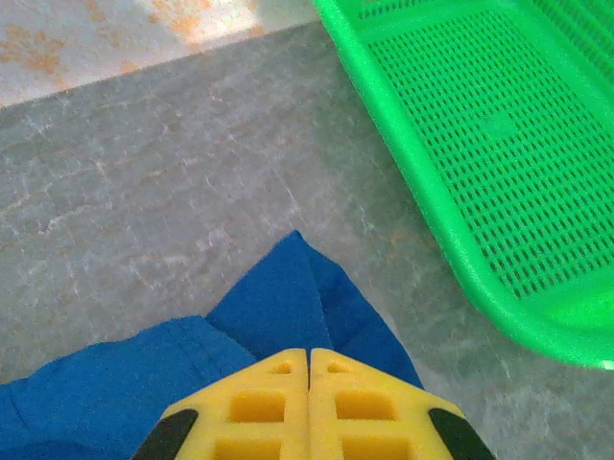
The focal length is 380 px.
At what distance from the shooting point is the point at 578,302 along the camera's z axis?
0.859 ft

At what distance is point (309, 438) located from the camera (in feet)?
0.186

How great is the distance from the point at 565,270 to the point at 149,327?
0.309 m

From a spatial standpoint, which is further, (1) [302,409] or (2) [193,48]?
(2) [193,48]

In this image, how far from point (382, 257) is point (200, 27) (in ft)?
0.993

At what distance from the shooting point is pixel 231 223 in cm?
30.6

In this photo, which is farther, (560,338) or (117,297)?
(117,297)

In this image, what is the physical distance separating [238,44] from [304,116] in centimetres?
12.2

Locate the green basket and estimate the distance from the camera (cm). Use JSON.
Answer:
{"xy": [460, 144], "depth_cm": 32.2}

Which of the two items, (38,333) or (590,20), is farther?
(590,20)

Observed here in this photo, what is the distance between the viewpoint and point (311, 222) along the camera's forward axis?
11.93 inches

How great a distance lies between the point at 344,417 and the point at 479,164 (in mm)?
292

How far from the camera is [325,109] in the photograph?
1.149 ft

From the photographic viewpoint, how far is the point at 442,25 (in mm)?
384

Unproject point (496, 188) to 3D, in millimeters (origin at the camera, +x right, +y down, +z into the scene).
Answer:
(150, -31, 302)

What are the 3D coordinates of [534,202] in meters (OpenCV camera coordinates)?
(0.177, -0.019, 0.295)

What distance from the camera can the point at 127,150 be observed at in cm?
34.3

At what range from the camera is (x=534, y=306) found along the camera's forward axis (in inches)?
10.34
